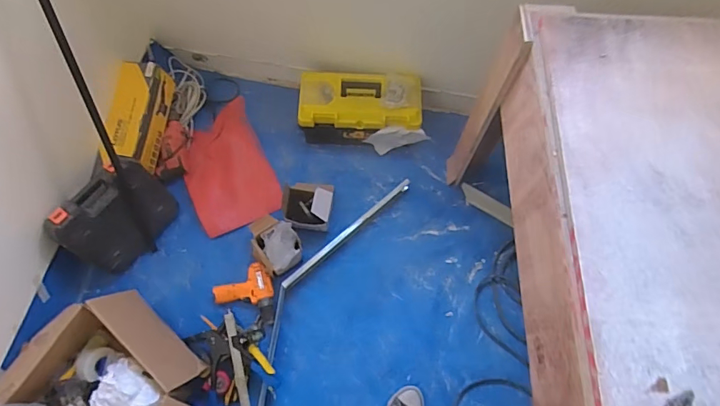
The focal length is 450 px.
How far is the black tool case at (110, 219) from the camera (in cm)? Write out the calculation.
Edges: (75, 255), (155, 176)
True span ≈ 33.4 cm
Span in the image = √((155 − 75)² + (255 − 176)²) = 112 px
Depth = focal length × true span ÷ span in the image = 450 × 33.4 ÷ 112 = 134.2 cm
